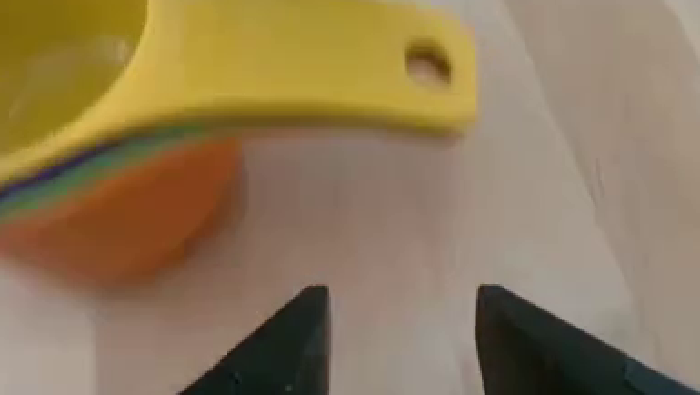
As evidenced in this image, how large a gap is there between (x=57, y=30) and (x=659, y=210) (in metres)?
0.163

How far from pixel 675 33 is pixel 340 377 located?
14.6cm

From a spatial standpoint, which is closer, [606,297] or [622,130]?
[606,297]

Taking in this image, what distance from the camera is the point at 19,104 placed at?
14.5 centimetres

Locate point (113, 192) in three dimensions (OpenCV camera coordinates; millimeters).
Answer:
(-49, -1, 123)

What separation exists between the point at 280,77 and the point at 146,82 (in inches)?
1.01

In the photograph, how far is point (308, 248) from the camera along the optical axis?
163 mm

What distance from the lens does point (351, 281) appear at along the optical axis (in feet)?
0.516

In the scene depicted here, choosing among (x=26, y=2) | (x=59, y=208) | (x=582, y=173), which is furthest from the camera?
(x=582, y=173)

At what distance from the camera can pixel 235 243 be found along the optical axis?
16.6 cm

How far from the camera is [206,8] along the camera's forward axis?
12.0 centimetres

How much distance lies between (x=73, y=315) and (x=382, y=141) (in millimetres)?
100

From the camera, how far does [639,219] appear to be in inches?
6.18

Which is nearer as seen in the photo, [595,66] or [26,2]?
[26,2]

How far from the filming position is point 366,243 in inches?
6.38

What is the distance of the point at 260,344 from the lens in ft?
0.253

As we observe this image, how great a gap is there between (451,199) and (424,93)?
2.04 inches

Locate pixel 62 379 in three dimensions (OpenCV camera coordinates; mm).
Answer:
(-75, 48, 153)

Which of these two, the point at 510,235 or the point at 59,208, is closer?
the point at 59,208

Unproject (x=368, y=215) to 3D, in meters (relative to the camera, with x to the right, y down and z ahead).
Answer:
(0.005, 0.005, 0.166)

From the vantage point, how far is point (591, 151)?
6.59 inches

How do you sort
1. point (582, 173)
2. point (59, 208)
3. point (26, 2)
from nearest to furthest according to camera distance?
point (59, 208), point (26, 2), point (582, 173)
